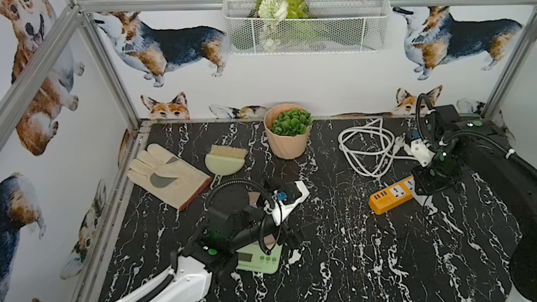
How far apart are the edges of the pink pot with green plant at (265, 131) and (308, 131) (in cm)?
12.3
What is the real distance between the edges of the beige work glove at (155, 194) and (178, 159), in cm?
12.4
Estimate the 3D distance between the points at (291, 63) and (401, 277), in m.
0.67
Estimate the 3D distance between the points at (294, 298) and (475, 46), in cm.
86.1
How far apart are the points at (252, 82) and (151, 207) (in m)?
0.48
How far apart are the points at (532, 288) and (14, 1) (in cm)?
104.1
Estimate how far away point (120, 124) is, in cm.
122.2
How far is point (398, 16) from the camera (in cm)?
100.6
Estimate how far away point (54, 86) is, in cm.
86.2
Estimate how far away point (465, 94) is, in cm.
123.2
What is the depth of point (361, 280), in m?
0.90
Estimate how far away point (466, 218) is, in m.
1.00
